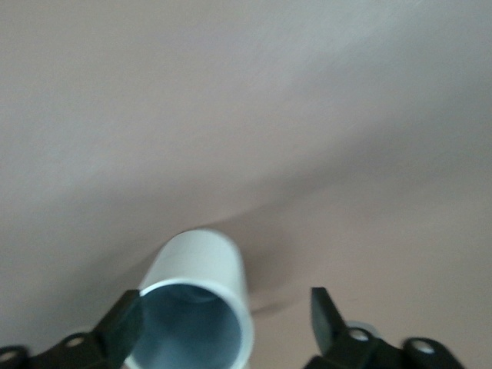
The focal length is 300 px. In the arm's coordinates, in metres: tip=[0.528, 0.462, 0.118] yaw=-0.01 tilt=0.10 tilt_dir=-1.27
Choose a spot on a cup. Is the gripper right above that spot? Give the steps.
Cup: at (197, 312)
Going straight down, the gripper lands at: (231, 225)
Offset right in the picture: about -0.030 m
Offset up in the picture: about -0.064 m
Picture right, in the arm's axes = (cos(yaw), sin(yaw)) = (cos(-0.01), sin(-0.01)) = (1.000, -0.010)
Picture up, in the arm's axes = (-sin(yaw), cos(yaw)) = (0.010, 1.000)
Move = offset right * picture right + offset up * picture up = -0.030 * (1.000, -0.010) + (-0.064) * (0.010, 1.000) = (-0.031, -0.064) m
Target = tip + move = (0.528, 0.462) + (-0.031, -0.064) = (0.497, 0.398) m
Distance to move = sqrt((-0.031)^2 + (-0.064)^2) = 0.071 m
Lined up (within 0.02 m)? 0.071 >= 0.02, so no
